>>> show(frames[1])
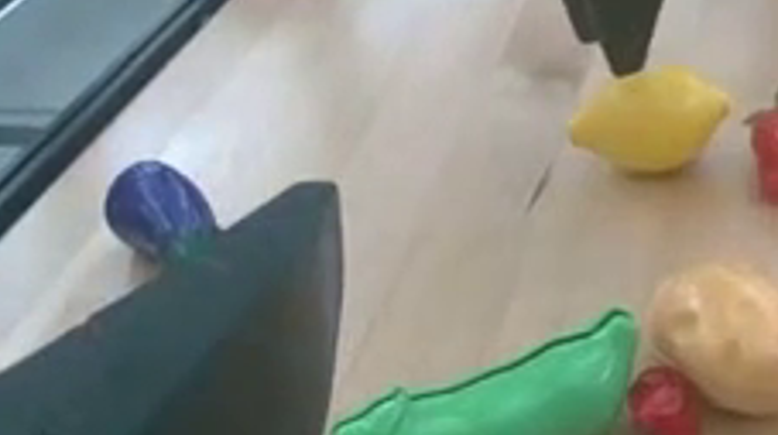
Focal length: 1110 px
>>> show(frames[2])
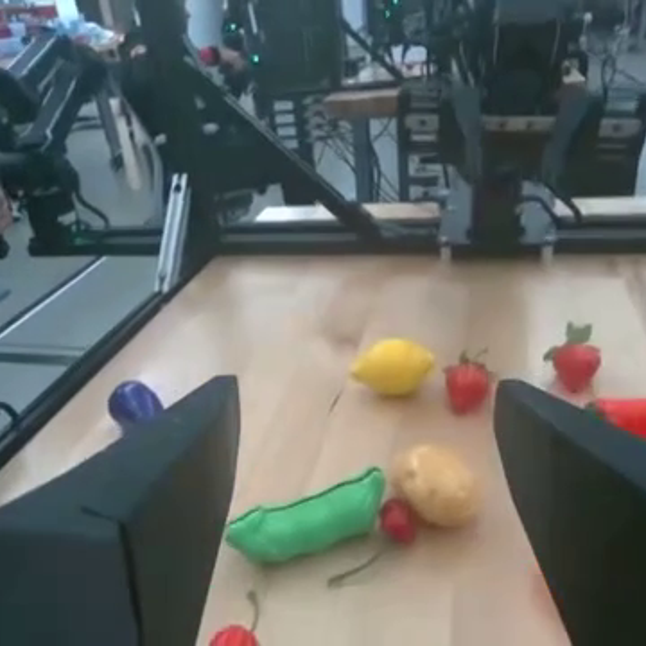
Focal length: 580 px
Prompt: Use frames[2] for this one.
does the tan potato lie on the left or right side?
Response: right

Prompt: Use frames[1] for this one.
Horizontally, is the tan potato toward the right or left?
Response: right

